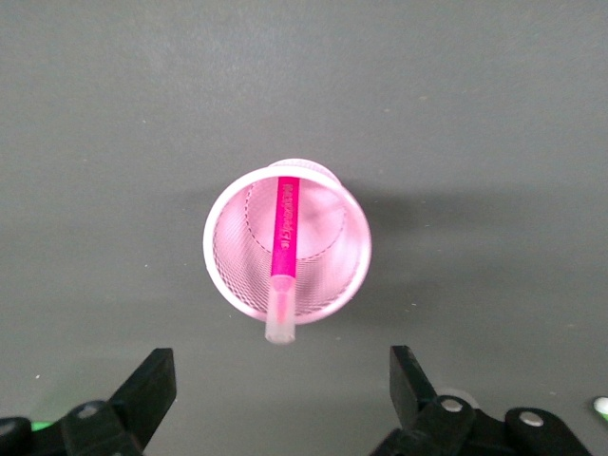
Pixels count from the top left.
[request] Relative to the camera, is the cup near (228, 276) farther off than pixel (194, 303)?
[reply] Nope.
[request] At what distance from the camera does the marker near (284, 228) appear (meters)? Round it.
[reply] 0.22 m.
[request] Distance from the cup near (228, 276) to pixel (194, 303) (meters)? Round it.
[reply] 0.12 m.
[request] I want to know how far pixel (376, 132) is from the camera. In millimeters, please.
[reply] 274 mm.
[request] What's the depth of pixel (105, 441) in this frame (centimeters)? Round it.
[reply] 9 cm.
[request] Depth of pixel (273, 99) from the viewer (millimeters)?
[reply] 268 mm.
